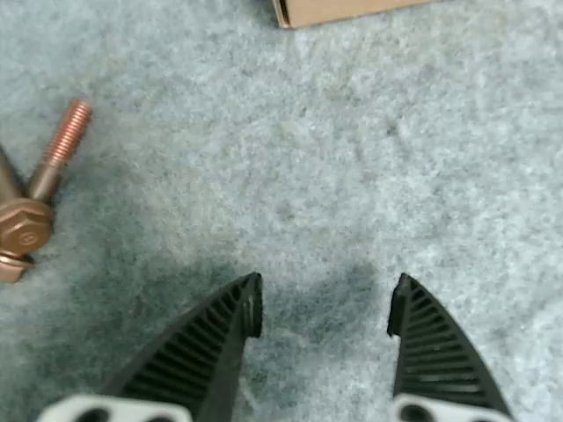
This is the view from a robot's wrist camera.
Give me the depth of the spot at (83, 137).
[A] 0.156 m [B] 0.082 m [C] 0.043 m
[A] 0.156 m
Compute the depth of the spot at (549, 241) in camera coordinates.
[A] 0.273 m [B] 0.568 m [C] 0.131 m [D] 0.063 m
[C] 0.131 m
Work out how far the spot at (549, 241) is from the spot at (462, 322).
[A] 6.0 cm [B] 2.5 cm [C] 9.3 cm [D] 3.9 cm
[D] 3.9 cm
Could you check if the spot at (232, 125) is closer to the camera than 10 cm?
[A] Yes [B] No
[B] No
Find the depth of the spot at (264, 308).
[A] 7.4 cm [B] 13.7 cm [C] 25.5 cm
[B] 13.7 cm
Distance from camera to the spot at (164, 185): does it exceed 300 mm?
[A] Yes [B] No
[B] No
